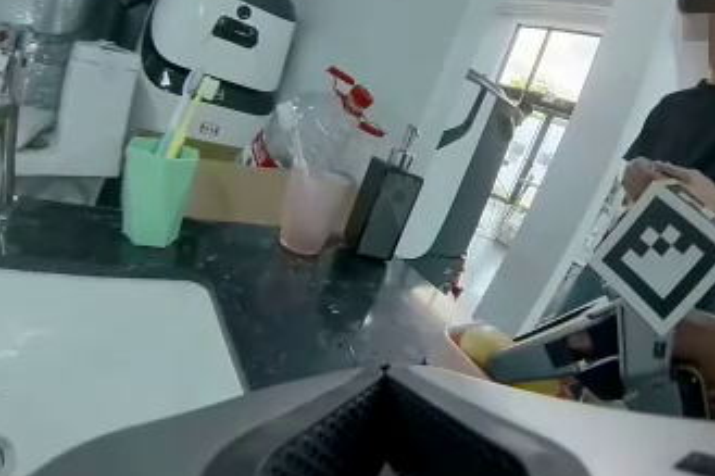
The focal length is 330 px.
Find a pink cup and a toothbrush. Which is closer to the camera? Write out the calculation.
Pink cup: at (314, 205), depth: about 38.3 cm
Toothbrush: at (207, 92), depth: about 31.8 cm
Depths: 31.8 < 38.3
Closer to the camera: toothbrush
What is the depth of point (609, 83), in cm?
117.4
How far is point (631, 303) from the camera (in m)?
0.156
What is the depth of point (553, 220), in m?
1.315
